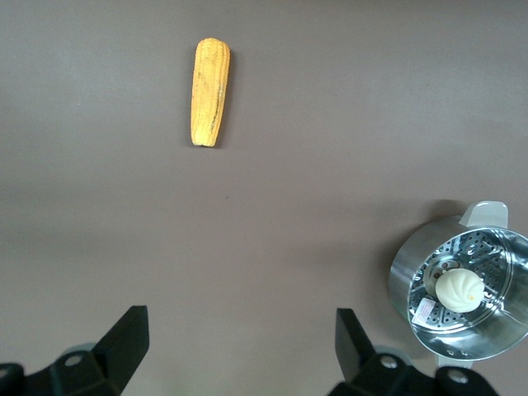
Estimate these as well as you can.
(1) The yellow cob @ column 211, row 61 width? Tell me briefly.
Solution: Approximately 1.8 in.
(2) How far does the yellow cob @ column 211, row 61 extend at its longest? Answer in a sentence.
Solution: I'd guess 5.9 in.
